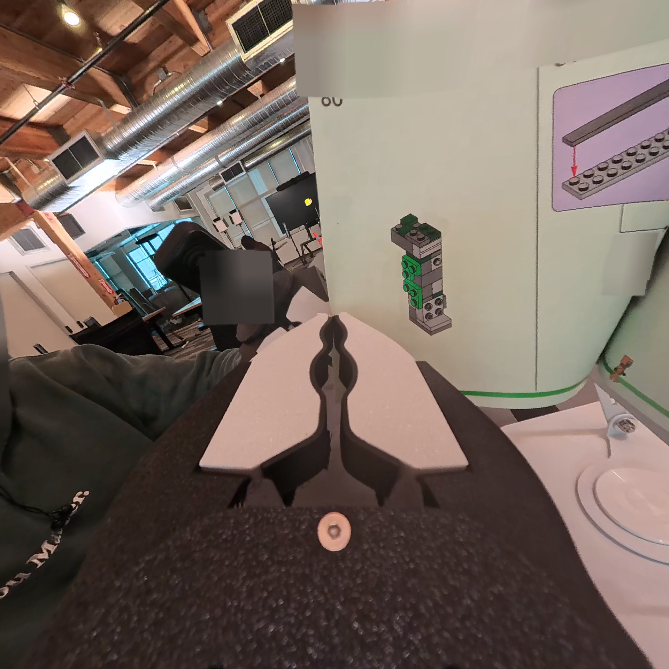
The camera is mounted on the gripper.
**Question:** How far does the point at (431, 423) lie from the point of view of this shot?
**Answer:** 74 mm

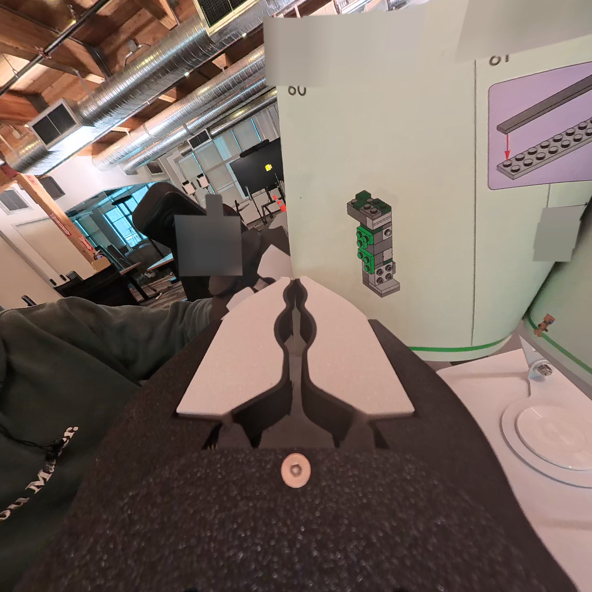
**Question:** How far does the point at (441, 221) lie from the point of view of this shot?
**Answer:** 123 mm

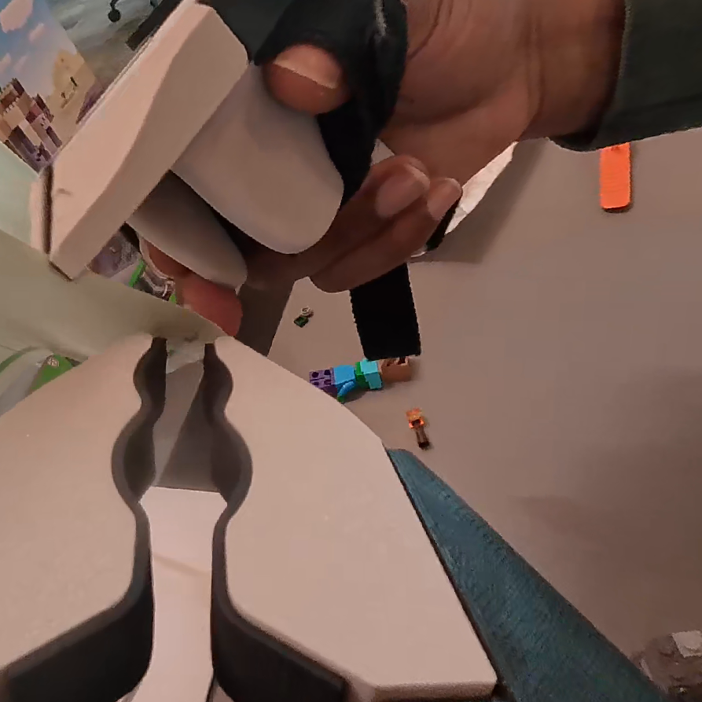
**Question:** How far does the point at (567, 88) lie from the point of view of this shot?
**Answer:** 248 mm

